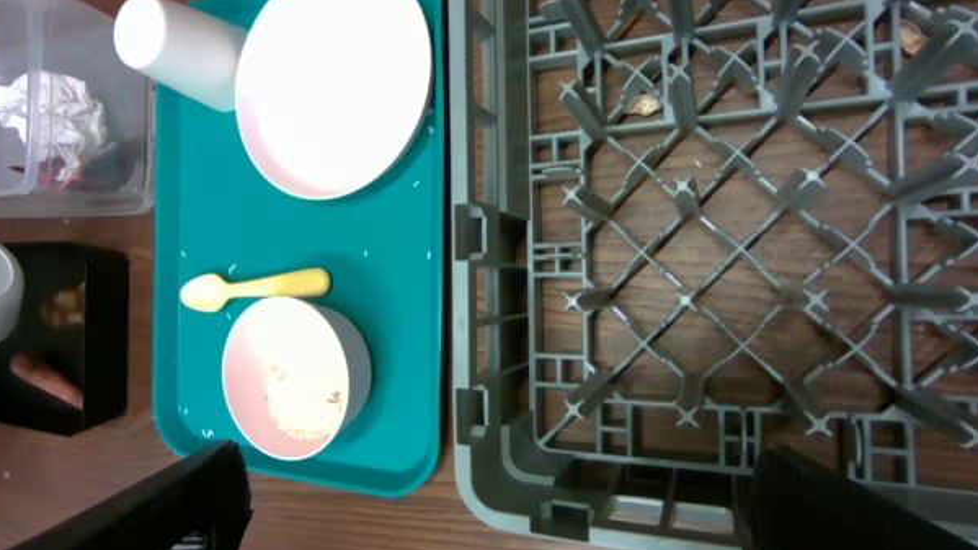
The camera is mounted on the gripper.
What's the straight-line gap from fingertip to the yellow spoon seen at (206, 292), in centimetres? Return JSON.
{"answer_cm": 44.2}
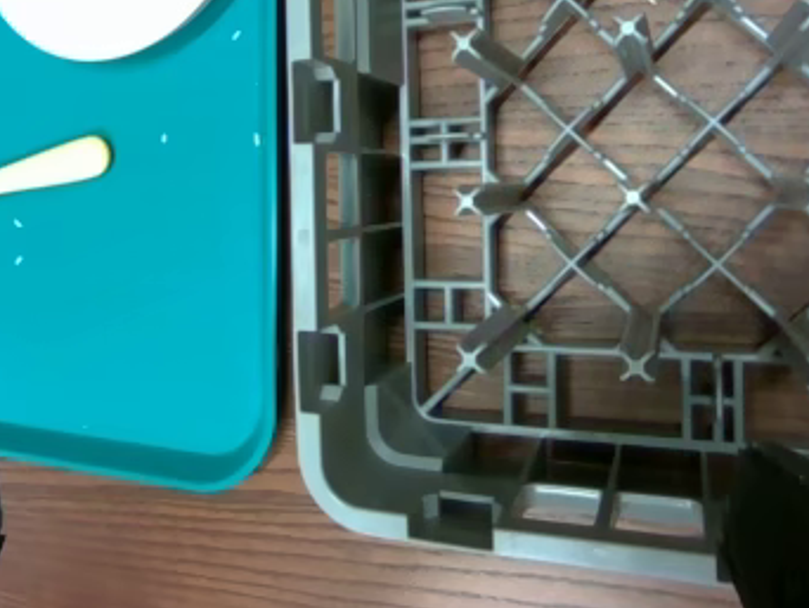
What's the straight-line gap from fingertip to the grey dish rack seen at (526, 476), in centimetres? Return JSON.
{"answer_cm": 22.2}
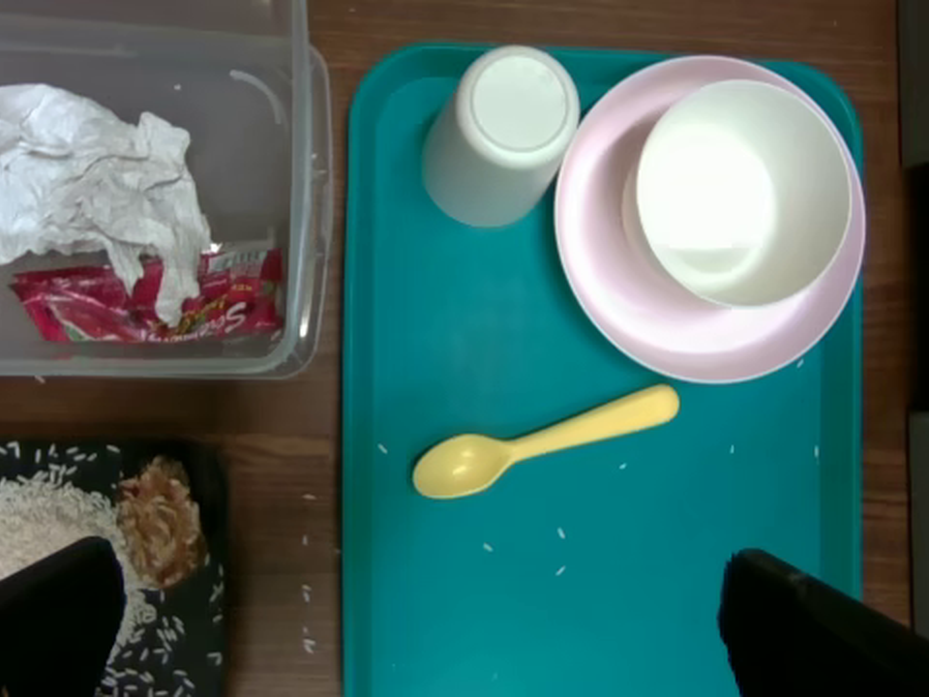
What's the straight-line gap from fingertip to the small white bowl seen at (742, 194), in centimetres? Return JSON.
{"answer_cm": 36.4}
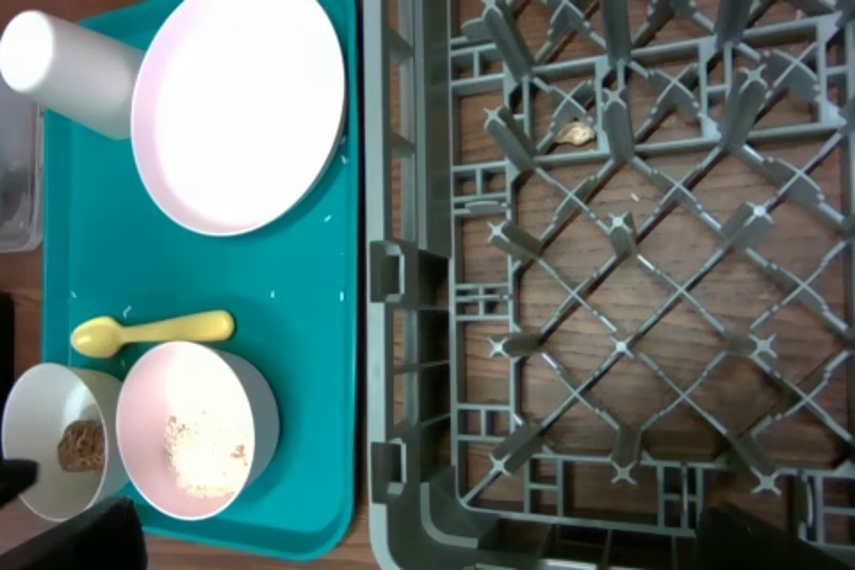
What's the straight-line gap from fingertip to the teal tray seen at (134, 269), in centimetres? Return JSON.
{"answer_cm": 44.2}
